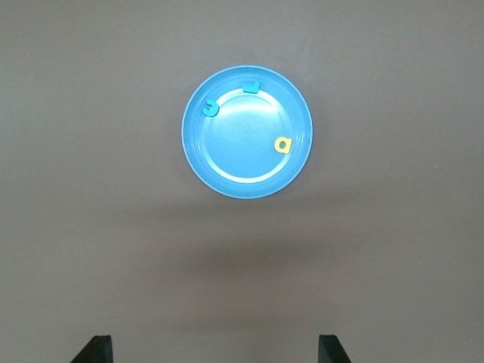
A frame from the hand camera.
From the tips of the fingers, how far is it to the blue plate seen at 247,122? Tell me briefly. Answer: Measured at the fingertips, my distance to the blue plate seen at 247,122 is 428 mm.
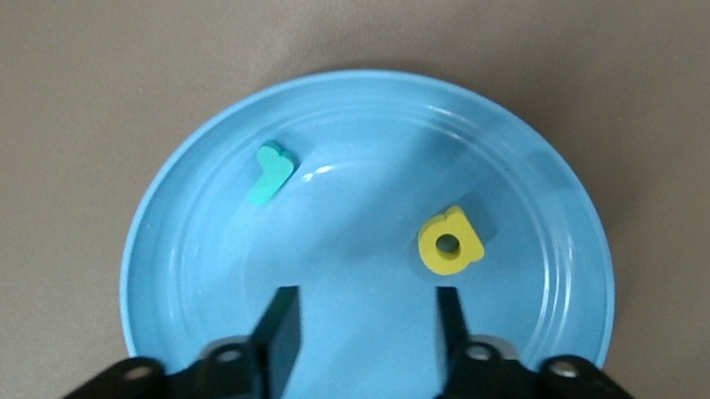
From the tips of the fingers, how far is it to the blue plate seen at 394,147? Tell me briefly. Answer: Measured at the fingertips, my distance to the blue plate seen at 394,147 is 65 mm.
